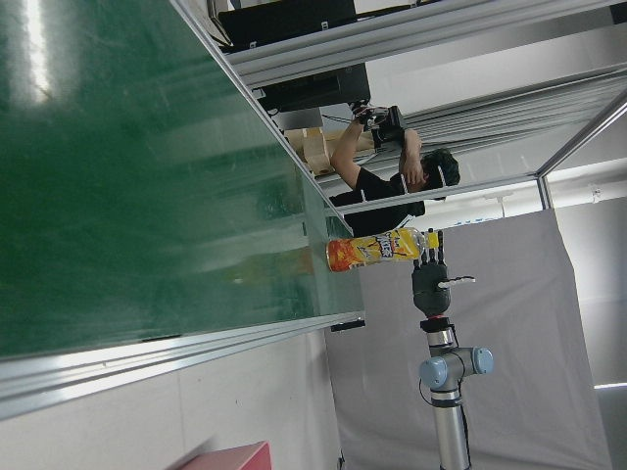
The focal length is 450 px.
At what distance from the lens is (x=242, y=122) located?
0.469 m

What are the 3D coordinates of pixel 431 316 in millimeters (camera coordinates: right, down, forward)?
(345, 244, 1342)

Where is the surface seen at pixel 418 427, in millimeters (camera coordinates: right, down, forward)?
(367, 684, 1600)

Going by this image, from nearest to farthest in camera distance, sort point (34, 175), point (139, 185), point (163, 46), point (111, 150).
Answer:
1. point (34, 175)
2. point (111, 150)
3. point (139, 185)
4. point (163, 46)

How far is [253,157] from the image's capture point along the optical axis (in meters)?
0.487

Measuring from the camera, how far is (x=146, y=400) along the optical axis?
574mm

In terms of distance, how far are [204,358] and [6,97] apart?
18.9cm

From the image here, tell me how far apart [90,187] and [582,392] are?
5.713 feet

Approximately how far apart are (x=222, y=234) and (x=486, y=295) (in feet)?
4.785

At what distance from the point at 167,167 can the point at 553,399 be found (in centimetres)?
164.5

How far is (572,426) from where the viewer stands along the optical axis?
1502 millimetres

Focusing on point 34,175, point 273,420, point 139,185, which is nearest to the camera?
point 34,175

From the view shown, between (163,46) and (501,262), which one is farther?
(501,262)

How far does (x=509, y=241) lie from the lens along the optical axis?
1645 millimetres

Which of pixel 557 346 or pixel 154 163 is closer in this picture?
pixel 154 163

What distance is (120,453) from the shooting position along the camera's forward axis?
1.662ft

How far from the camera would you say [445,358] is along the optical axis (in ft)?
4.008

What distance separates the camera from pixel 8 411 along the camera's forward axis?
0.494ft

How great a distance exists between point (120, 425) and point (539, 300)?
4.844ft

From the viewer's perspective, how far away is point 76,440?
0.446 meters

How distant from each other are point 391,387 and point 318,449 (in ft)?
1.305

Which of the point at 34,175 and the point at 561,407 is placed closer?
the point at 34,175

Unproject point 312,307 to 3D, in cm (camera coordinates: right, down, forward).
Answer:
(-0.5, 11.4, 70.0)
